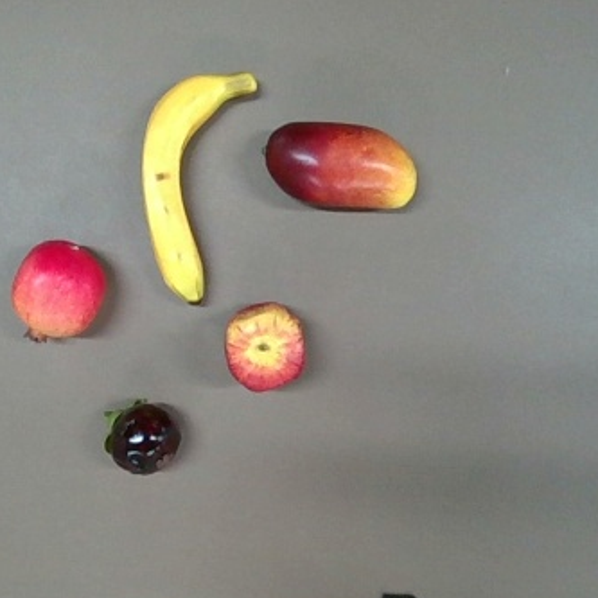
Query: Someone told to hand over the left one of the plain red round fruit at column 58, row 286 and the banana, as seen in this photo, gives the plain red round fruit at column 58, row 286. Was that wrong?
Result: no
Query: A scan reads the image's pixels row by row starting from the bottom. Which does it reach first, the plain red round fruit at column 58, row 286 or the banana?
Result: the plain red round fruit
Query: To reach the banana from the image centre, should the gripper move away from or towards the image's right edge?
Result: away from
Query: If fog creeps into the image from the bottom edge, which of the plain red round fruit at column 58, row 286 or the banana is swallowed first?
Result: the plain red round fruit
